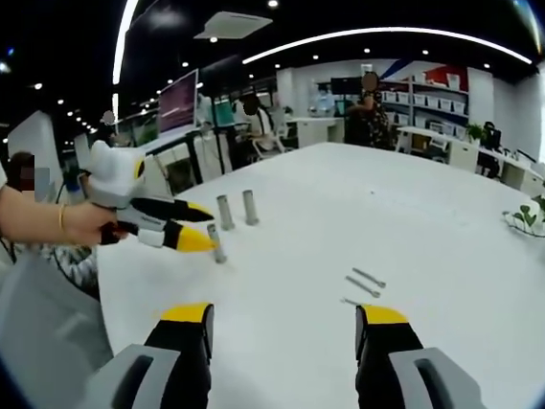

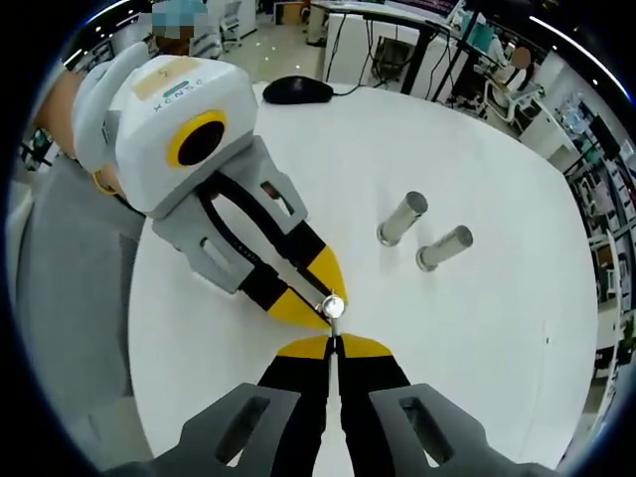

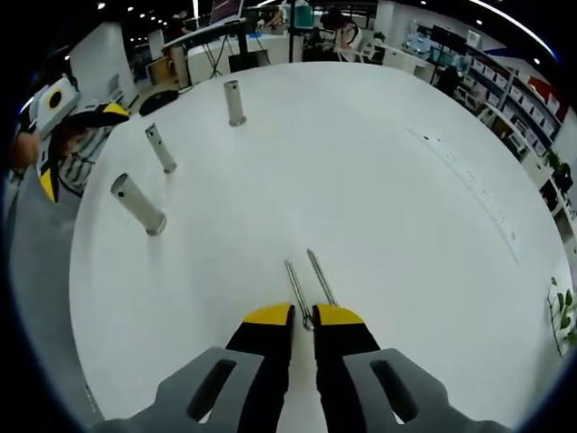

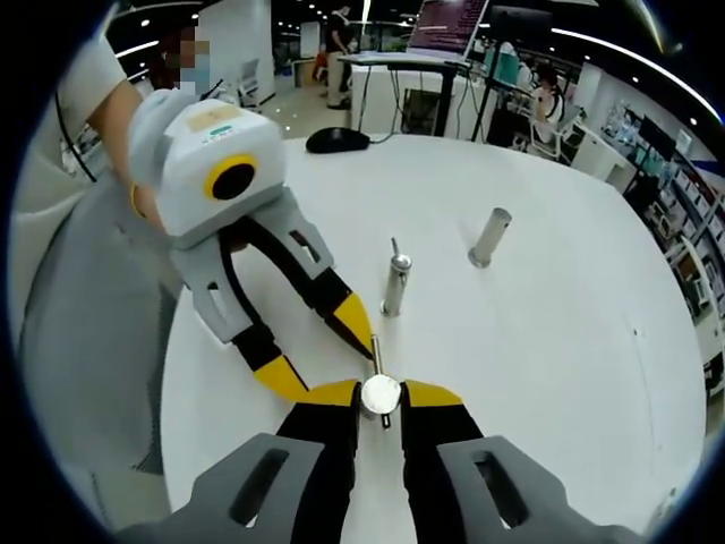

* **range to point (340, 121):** 7.9 feet
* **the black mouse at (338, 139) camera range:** 1.2 feet
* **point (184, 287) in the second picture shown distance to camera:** 0.5 feet
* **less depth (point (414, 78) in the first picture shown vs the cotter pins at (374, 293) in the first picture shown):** the cotter pins at (374, 293) in the first picture shown
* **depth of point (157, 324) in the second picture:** 0.5 feet
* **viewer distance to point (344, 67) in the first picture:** 15.0 feet
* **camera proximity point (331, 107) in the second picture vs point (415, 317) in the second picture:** point (415, 317) in the second picture
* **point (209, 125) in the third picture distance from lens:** 0.8 feet
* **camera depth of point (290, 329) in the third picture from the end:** 0.5 feet
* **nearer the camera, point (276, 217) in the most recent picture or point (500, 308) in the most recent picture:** point (276, 217) in the most recent picture
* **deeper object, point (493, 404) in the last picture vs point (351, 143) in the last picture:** point (351, 143) in the last picture
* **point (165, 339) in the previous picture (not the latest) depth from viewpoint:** 0.3 feet
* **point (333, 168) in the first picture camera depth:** 2.2 feet
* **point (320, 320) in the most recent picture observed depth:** 0.6 feet
